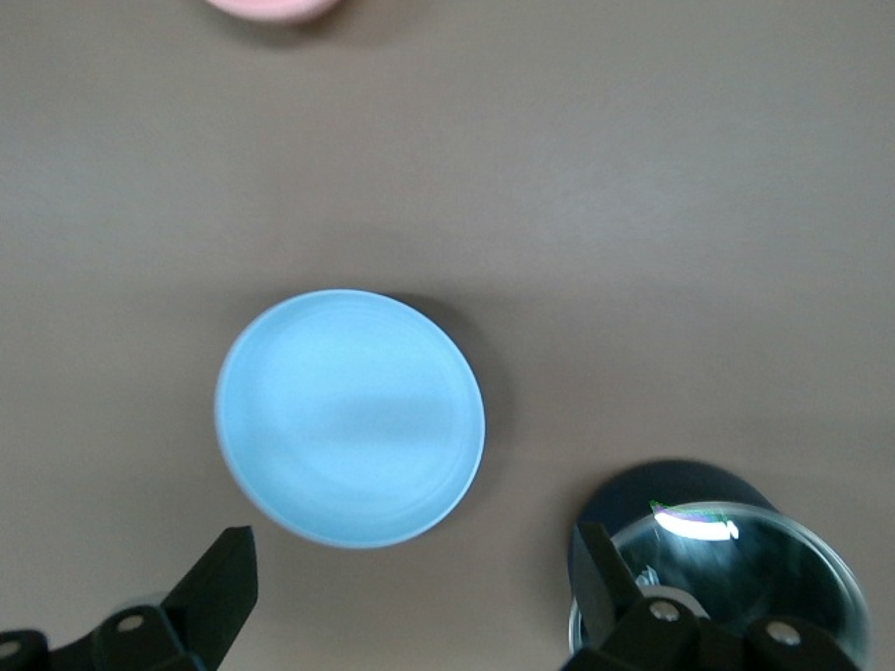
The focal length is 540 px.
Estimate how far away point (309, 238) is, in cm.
40.2
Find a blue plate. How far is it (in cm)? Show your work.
Position in the image: (350, 413)
Opposite edges: (253, 322), (445, 513)
Size in the image = √((445 - 253)² + (513 - 322)²) = 271 px
Physical size ≈ 19.6 cm
Depth = focal length · physical size / size in the image = 540 · 19.6 / 271 = 39.1 cm
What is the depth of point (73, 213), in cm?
42.1
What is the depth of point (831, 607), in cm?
31.4
